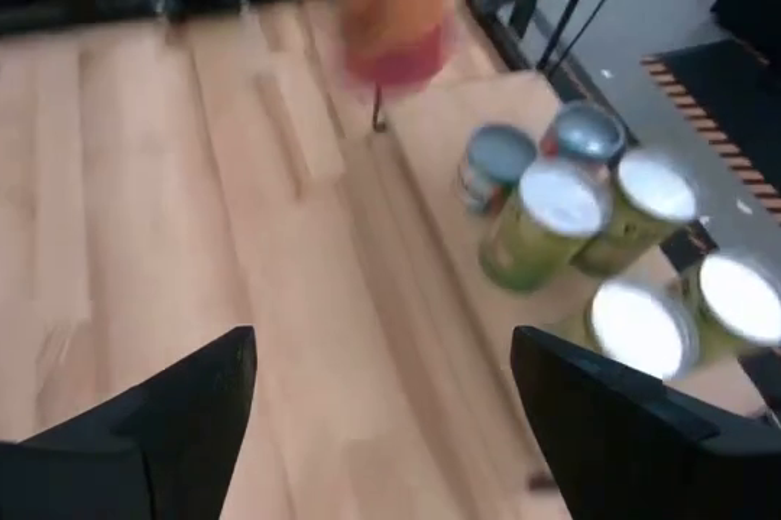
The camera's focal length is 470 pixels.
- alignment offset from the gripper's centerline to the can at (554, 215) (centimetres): 13.5 to the right, 2.9 down
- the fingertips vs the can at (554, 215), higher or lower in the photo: lower
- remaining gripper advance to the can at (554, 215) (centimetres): 22.8
